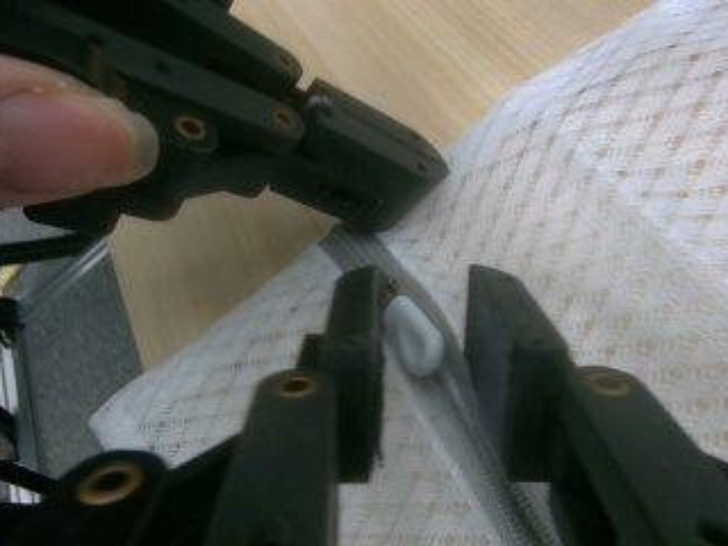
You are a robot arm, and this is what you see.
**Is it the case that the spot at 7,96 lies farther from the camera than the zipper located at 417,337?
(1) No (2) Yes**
(1)

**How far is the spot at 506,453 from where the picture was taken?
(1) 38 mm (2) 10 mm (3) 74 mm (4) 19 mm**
(3)

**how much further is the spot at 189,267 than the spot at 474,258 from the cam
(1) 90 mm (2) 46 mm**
(2)

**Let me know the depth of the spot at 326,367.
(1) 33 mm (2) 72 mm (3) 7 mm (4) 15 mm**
(2)

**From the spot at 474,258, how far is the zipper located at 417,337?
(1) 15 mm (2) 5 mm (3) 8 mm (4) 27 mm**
(4)

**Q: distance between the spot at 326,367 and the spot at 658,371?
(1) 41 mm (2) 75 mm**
(2)

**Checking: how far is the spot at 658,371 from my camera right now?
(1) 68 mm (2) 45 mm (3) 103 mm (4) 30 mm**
(3)

